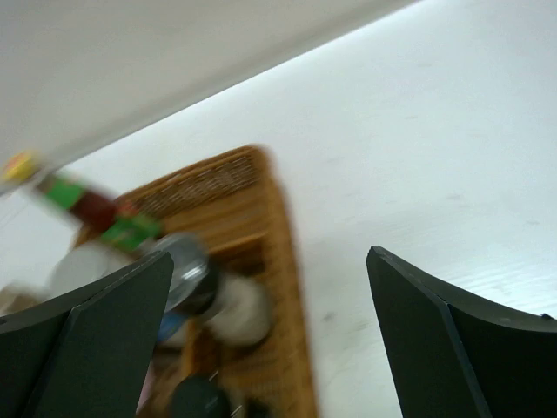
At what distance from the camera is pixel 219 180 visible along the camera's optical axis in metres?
0.43

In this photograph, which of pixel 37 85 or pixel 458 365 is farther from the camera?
pixel 37 85

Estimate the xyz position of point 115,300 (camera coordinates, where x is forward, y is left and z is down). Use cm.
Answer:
(9.8, 4.8, 2.6)

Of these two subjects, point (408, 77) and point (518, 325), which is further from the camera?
point (408, 77)

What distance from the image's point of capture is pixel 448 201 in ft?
1.11

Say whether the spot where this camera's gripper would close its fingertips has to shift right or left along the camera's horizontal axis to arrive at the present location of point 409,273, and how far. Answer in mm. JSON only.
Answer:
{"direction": "right", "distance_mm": 45}

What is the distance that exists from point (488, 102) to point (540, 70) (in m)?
0.06

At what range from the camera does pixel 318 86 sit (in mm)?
503

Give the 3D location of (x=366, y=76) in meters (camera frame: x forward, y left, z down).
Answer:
(0.473, -0.120, -0.188)

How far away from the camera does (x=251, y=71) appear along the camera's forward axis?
0.59 m

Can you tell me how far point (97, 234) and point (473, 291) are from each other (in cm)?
39.3

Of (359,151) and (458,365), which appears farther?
(359,151)

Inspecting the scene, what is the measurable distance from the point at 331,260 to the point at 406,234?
3.12 inches

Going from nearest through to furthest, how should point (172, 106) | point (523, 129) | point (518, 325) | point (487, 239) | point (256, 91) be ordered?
point (518, 325) < point (487, 239) < point (523, 129) < point (256, 91) < point (172, 106)

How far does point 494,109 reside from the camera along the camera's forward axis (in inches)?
14.52

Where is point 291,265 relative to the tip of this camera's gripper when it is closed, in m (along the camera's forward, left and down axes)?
(0.167, -0.016, 0.030)

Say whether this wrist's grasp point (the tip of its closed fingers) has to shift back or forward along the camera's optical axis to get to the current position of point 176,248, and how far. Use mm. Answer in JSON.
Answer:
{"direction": "forward", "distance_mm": 104}

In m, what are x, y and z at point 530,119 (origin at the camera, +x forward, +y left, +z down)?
(0.347, -0.257, -0.095)

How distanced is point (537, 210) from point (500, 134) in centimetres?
9.3

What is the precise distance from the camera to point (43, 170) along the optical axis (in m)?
0.33

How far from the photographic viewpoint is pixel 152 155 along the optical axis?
1.924 ft

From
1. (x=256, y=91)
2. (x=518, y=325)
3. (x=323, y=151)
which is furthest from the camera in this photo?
(x=256, y=91)

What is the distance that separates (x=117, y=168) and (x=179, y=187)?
0.794 feet

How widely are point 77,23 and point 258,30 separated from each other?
0.902 ft

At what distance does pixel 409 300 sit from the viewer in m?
0.10

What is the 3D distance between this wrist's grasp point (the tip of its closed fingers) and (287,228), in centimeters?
19.7

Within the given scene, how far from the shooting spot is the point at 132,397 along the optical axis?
0.11 m
